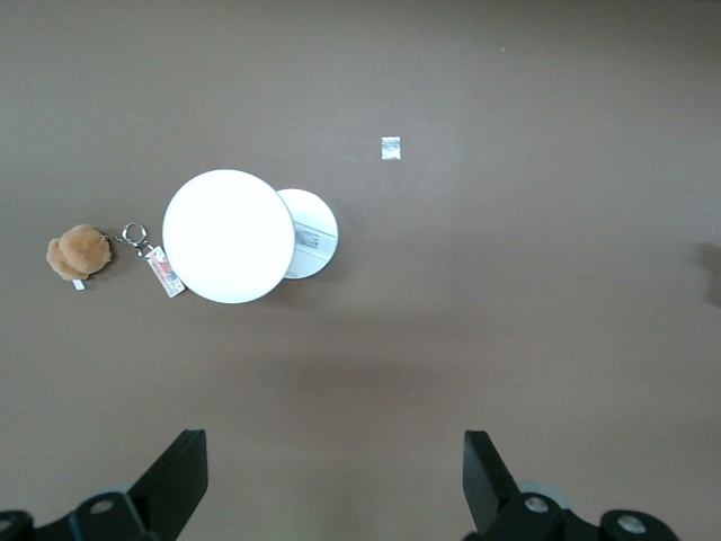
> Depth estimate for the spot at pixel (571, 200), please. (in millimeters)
594 millimeters.
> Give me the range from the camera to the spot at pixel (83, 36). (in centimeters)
56.3 centimeters.
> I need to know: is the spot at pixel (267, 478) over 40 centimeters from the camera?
Yes.
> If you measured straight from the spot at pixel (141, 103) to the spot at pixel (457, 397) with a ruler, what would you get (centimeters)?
59.5 centimeters.
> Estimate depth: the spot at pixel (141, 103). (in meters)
0.575 meters.
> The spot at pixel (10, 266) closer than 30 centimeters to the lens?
No.
